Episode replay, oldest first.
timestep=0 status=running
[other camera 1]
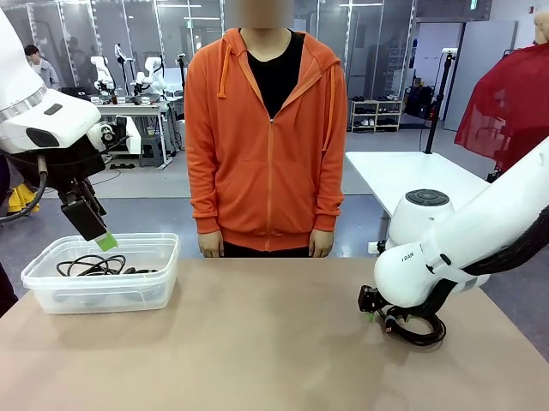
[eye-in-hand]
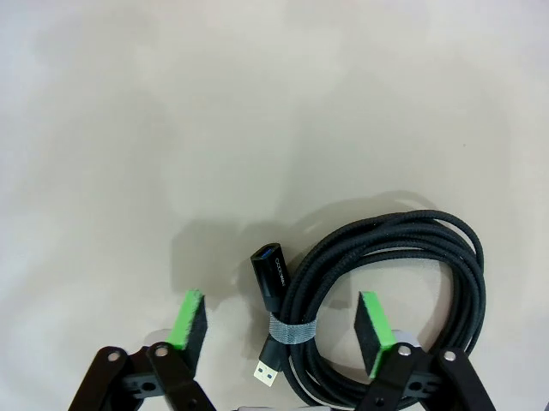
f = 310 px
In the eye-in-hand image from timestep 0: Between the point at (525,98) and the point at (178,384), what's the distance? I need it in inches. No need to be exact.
approximately 9 inches
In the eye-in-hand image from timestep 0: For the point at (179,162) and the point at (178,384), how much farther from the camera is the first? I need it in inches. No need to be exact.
approximately 3 inches
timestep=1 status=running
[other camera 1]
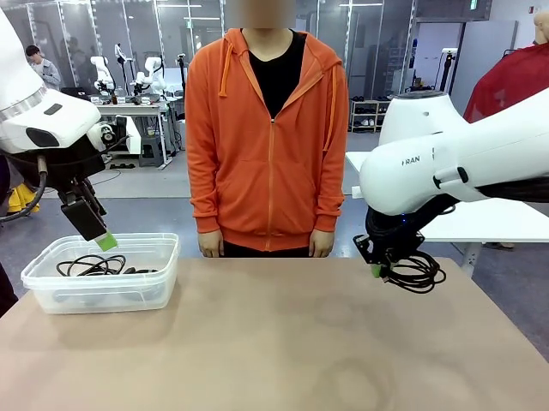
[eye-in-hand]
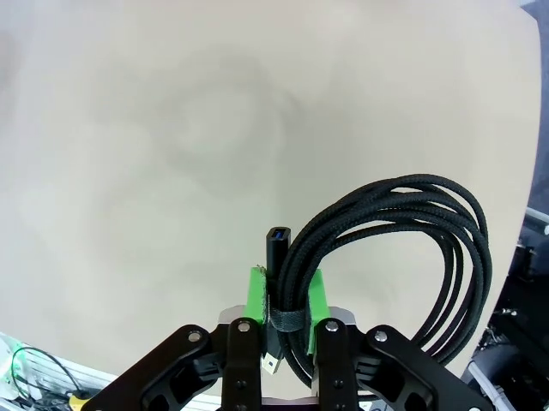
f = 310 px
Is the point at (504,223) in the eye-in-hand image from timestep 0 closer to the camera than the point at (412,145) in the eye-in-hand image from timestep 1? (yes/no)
yes
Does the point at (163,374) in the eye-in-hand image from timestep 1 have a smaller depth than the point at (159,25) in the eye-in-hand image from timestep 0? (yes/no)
yes
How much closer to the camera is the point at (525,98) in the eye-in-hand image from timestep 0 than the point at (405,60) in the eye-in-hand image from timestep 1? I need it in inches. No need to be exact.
5 inches
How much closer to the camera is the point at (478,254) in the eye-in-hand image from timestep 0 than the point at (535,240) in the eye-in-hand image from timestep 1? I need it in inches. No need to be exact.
43 inches
